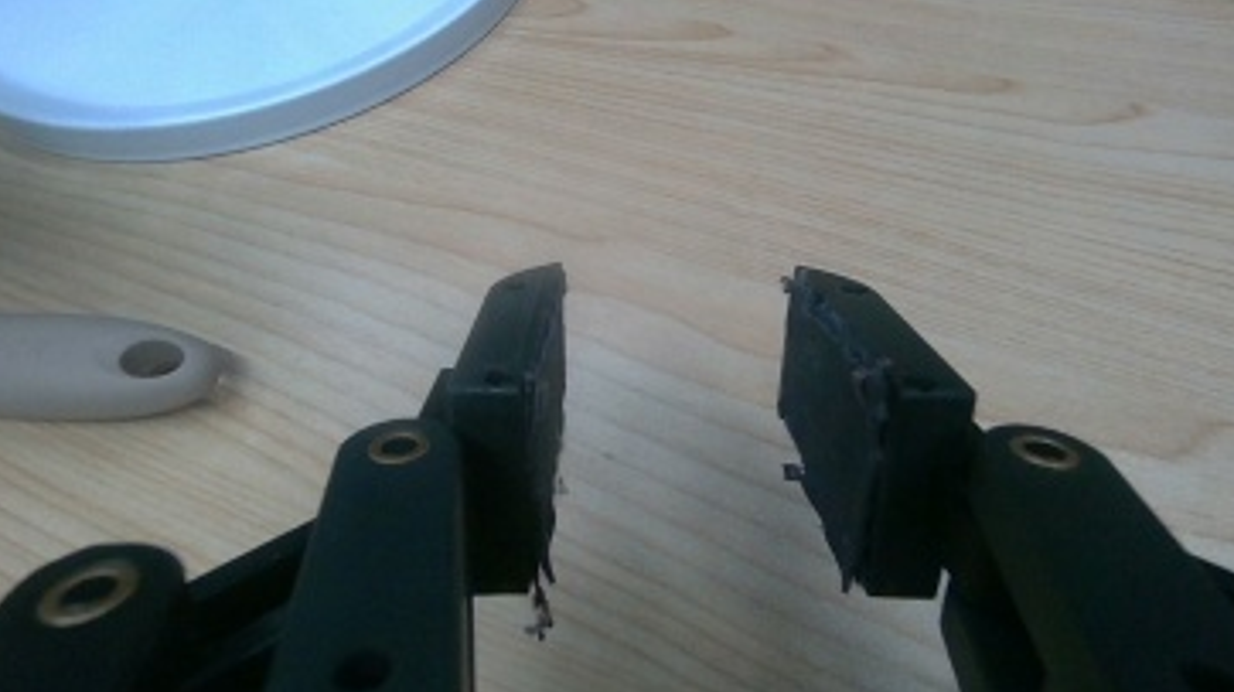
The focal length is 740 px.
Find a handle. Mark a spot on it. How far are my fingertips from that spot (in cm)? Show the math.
Where the fingertips would meet: at (660, 339), depth ≈ 11.2 cm
Handle: at (15, 366), depth ≈ 15.7 cm
Ahead = object depth - fingertip depth = 15.7 - 11.2 = 4.5 cm
Right of the fingertips ≈ -13.4 cm
Down from the fingertips ≈ 0.9 cm
Straight-line distance = sqrt(ahead^2 + right^2 + down^2) = sqrt(4.5^2 + (-13.4)^2 + 0.9^2) = 14.2 cm
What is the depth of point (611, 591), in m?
0.14
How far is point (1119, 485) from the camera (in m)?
0.07
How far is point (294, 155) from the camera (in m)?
0.21
